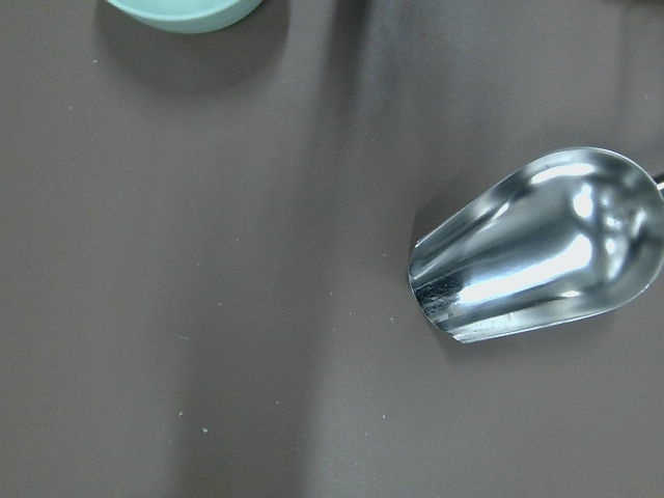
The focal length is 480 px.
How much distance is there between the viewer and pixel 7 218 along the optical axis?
0.330 metres

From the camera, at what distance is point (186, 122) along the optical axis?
0.329 meters

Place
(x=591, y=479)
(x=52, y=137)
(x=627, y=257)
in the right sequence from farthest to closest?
1. (x=52, y=137)
2. (x=591, y=479)
3. (x=627, y=257)

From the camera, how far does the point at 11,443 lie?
0.322 m

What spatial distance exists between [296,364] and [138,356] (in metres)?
0.106

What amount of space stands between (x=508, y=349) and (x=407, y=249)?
0.304 feet

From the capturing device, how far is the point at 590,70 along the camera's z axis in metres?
0.321

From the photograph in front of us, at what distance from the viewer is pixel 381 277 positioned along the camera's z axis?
319 mm

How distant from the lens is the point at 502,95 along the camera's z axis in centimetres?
32.2

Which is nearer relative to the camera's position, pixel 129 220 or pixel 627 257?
pixel 627 257

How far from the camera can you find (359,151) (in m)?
0.324

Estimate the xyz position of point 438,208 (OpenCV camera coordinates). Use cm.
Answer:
(7.0, -2.6, 32.0)

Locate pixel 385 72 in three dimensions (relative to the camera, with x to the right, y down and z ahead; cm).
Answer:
(3.5, -11.9, 32.6)

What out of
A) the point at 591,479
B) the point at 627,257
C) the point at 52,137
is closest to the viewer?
the point at 627,257

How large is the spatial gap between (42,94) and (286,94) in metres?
0.172

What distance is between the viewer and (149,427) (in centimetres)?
31.9

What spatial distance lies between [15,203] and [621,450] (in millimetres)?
437

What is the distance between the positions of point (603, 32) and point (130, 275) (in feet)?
1.177

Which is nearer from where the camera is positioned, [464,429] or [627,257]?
[627,257]

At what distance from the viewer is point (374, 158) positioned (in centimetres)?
32.3

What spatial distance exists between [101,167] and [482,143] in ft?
0.854

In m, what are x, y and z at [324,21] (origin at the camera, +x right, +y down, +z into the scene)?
(-0.006, -0.155, 0.329)
